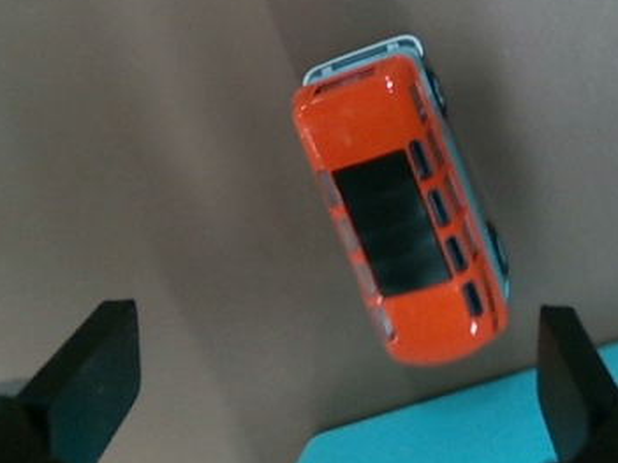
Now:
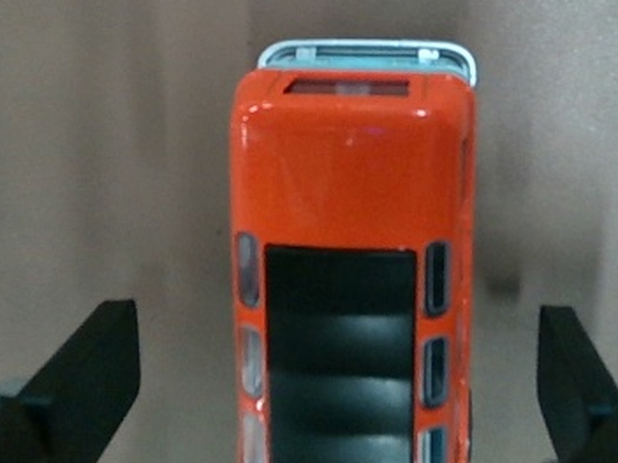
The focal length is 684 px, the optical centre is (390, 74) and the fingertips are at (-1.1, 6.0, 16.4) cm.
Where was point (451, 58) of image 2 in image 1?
[406, 44]
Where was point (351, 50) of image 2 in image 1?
[349, 59]
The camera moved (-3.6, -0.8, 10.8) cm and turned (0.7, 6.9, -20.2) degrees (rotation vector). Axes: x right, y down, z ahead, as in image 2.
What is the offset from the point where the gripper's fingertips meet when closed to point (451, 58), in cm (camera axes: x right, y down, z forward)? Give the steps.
Same point in image 1: (406, 44)
Lens distortion: small
Corrected for the turn = (406, 44) rotated by (-0.7, -6.9, 20.2) degrees = (333, 45)
Disparity in x = 333 - 451 = -118 px
Pixels from centre = 333 - 390 = -57 px
Depth = (focal length × move right - pixels from centre × move ahead) / disparity = (684 × (-3.6) - (-57) × 10.8) / (-118) = (-2462.4 - (-615.6)) / (-118) = -1846.8 / (-118) = 15.7 cm
Right of the camera = (x - centre x) × depth / focal length = (451 - 390) × 15.7 / 684 = 1.4 cm
Down from the camera = (y - centre y) × depth / focal length = (58 - 74) × 15.7 / 684 = -0.4 cm
From the fingertips = (right, down, depth) - fingertips = (1.4, -0.4, 15.7) - (-1.1, 6.0, 16.4) = (2.5, -6.4, -0.7) cm
Would the fingertips close on that exact spot? no
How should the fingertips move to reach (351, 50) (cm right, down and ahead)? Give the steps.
Same point in image 1: (349, 59)
Lens distortion: small
Corrected for the turn = (349, 59) rotated by (-0.7, -6.9, 20.2) degrees = (273, 39)
Disparity in x = 273 - 351 = -78 px
Pixels from centre = 273 - 390 = -117 px
Depth = (focal length × move right - pixels from centre × move ahead) / disparity = (684 × (-3.6) - (-117) × 10.8) / (-78) = (-2462.4 - (-1263.6)) / (-78) = -1198.8 / (-78) = 15.4 cm
Right of the camera = (x - centre x) × depth / focal length = (351 - 390) × 15.4 / 684 = -0.9 cm
Down from the camera = (y - centre y) × depth / focal length = (50 - 74) × 15.4 / 684 = -0.5 cm
From the fingertips = (right, down, depth) - fingertips = (-0.9, -0.5, 15.4) - (-1.1, 6.0, 16.4) = (0.2, -6.5, -1.0) cm
Would the fingertips close on that exact spot? no
